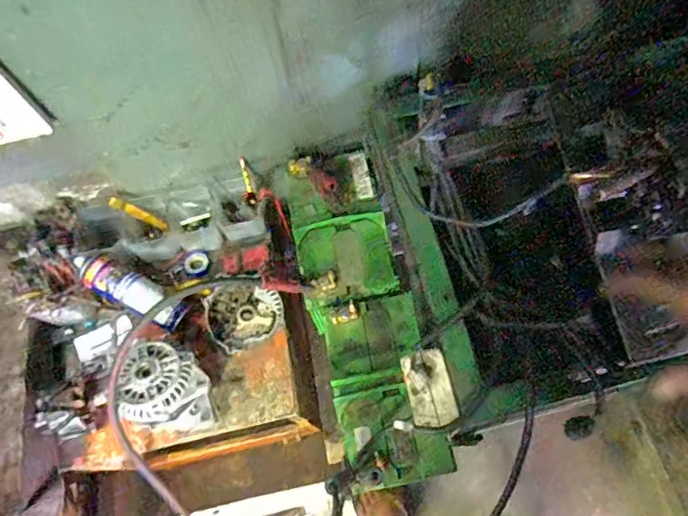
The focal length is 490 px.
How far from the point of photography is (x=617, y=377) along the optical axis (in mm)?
608

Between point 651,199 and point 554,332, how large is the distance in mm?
211

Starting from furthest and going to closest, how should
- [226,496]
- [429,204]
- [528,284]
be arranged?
[226,496], [429,204], [528,284]

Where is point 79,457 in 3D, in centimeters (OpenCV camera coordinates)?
(-47.6, 36.1, 92.4)

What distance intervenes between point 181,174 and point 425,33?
533mm

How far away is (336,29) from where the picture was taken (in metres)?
0.78

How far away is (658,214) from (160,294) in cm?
84.5

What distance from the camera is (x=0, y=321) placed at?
0.98 m

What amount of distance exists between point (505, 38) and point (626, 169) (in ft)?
0.83

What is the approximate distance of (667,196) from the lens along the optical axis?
53.3 cm

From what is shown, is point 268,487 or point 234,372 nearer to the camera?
point 234,372

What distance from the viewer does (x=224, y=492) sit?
1.42m

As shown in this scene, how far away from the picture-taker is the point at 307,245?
0.90 m

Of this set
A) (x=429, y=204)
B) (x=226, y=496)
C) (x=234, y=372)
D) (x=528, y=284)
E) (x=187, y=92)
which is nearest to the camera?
(x=528, y=284)

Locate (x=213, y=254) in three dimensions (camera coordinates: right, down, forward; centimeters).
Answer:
(-26.9, -0.7, 103.9)

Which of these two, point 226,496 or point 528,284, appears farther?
point 226,496

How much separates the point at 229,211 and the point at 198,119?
19.5cm

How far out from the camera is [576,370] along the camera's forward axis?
2.063 ft

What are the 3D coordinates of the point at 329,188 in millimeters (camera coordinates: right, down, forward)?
(-27, -131, 933)

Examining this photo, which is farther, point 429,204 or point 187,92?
point 187,92

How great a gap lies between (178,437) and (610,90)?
89.2cm

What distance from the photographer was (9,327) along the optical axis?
3.219 ft

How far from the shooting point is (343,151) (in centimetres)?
99.2
